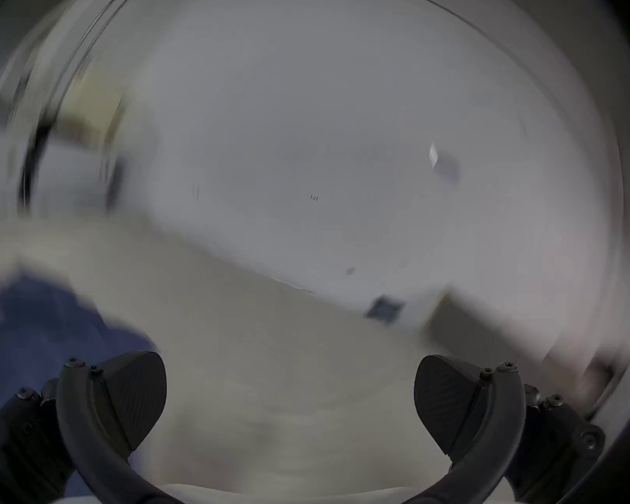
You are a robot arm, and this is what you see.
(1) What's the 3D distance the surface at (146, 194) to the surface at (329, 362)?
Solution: About 136.2 cm.
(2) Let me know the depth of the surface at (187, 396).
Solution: About 27.1 cm.
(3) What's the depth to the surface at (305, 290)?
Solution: About 120.8 cm.
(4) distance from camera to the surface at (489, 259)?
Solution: About 125.8 cm.
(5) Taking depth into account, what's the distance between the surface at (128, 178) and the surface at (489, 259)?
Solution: About 251.9 cm.
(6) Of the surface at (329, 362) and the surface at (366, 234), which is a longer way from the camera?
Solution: The surface at (366, 234).
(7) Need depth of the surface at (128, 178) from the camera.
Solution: About 105.5 cm.
